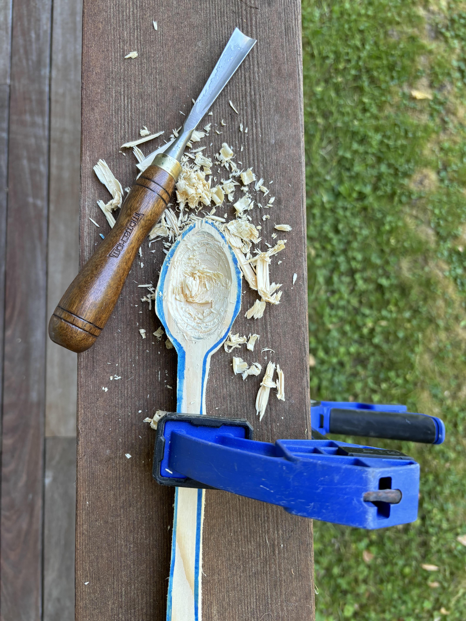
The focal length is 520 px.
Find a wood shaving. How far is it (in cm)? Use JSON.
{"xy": [112, 189], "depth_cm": 34.6}
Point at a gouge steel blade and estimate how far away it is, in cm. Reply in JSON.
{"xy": [213, 87], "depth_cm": 34.5}
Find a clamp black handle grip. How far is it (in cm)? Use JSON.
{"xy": [386, 425], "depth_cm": 35.9}
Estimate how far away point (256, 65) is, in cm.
36.0
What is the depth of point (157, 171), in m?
0.313
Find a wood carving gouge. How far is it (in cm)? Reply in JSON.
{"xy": [135, 222], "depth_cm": 31.4}
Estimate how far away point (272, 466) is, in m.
0.264
